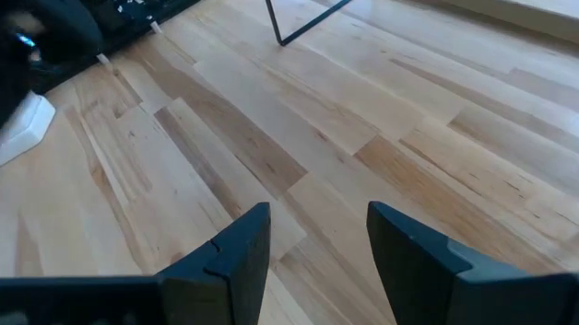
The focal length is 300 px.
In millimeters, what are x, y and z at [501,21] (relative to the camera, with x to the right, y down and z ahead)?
(268, -179, 368)

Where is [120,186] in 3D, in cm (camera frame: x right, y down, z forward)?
(-19.7, 2.8, 35.0)

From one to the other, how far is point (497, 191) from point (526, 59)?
181 millimetres

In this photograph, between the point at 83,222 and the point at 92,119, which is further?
the point at 92,119

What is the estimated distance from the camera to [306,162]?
0.313m

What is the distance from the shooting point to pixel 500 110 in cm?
29.8

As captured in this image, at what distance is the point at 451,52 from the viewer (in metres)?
0.357

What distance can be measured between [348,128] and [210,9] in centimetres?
38.7

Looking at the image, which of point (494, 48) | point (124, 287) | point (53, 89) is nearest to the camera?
point (124, 287)

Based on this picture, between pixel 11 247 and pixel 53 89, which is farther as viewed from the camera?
pixel 53 89

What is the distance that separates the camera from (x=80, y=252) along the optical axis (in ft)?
1.019

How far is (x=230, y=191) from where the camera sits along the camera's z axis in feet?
1.027

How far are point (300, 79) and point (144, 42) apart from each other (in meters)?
0.324

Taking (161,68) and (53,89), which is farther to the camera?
(53,89)

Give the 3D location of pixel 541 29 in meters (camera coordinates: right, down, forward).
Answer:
(0.298, -0.158, 0.343)

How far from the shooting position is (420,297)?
7.0cm

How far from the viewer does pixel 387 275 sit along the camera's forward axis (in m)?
0.088

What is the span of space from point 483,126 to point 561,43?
0.156m

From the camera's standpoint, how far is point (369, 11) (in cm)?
43.7

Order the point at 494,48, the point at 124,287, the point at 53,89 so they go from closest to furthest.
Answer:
the point at 124,287, the point at 494,48, the point at 53,89

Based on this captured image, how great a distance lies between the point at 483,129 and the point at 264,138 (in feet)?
0.746

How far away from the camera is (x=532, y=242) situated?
226 mm

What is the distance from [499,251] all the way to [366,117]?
17.5 cm
